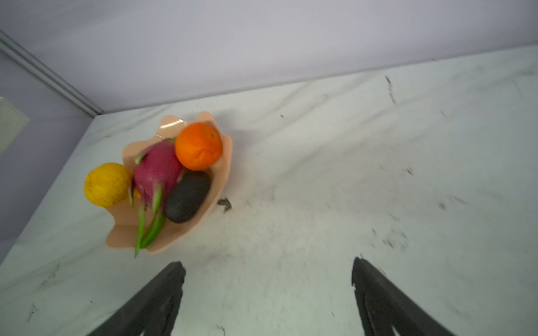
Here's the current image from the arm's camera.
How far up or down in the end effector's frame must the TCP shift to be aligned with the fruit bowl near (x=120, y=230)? down by 5.8 inches
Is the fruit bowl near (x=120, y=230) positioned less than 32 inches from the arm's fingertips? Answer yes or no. yes
